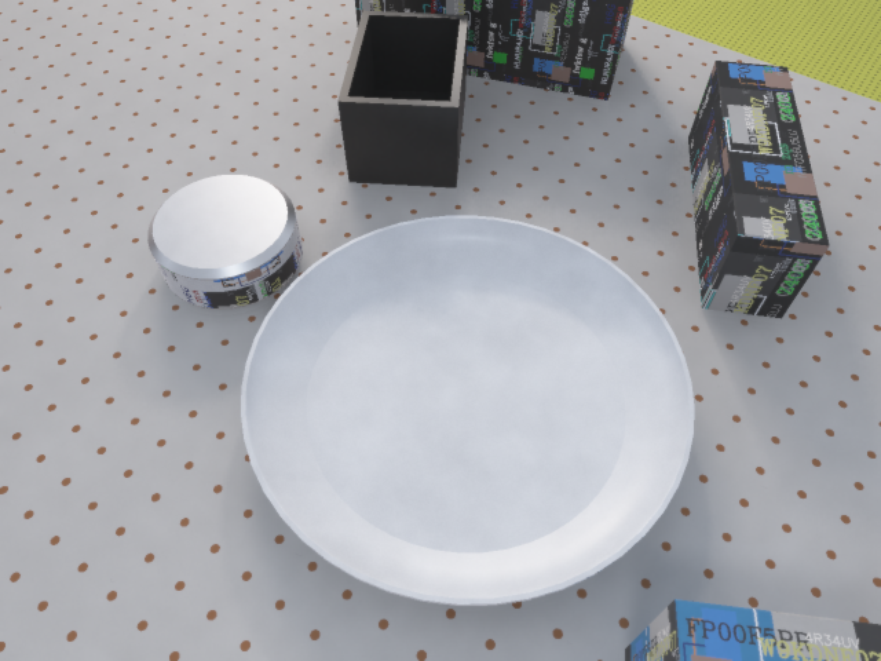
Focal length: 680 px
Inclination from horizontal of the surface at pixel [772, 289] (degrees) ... 90
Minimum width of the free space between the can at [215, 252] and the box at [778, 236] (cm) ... 24.1
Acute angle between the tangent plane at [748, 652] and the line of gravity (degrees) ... 90
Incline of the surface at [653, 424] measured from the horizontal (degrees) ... 27
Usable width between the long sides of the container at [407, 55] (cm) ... 6.3
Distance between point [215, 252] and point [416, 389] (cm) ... 13.6
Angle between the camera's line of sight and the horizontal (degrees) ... 54
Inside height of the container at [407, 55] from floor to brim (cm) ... 5.9
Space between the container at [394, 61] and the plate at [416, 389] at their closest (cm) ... 5.1
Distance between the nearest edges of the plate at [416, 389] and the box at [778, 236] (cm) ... 3.9
